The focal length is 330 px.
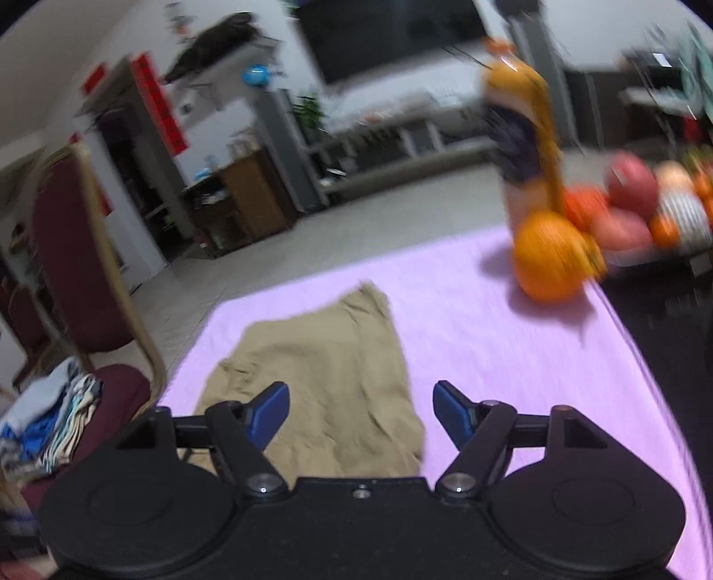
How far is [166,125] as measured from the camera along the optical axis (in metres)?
2.228

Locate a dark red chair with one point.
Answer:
[67, 250]

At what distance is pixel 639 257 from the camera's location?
30.7cm

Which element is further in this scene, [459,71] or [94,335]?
[459,71]

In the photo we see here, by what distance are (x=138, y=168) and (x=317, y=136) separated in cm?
291.3

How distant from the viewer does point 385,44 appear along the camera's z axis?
173.7 centimetres

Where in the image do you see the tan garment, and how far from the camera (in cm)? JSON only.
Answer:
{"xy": [325, 370], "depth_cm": 37.8}

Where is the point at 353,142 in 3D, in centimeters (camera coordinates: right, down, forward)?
(-8.4, -120.1, 218.5)

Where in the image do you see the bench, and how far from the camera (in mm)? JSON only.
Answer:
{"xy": [468, 321], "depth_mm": 395}

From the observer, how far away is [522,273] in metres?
0.354

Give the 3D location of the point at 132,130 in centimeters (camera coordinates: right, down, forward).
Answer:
(-285.0, -218.2, 289.5)

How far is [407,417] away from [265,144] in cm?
241.6

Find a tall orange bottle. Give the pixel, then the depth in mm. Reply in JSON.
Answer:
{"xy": [526, 134], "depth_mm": 323}

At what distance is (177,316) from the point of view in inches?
76.16

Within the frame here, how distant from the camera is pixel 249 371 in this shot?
43.5 centimetres

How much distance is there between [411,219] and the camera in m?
1.702

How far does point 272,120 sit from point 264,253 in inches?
38.09

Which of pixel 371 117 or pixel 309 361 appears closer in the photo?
pixel 309 361

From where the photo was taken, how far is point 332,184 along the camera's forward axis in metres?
2.227

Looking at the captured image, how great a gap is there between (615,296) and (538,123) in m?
0.232

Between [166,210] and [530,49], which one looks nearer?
[530,49]
